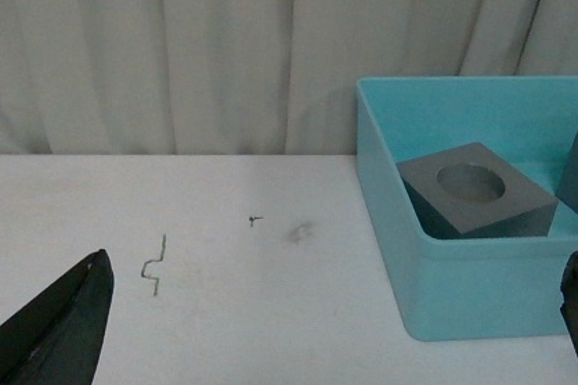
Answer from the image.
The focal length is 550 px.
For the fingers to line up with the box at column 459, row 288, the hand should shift 0.113 m right.
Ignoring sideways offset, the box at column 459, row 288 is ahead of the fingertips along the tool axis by 0.189 m.
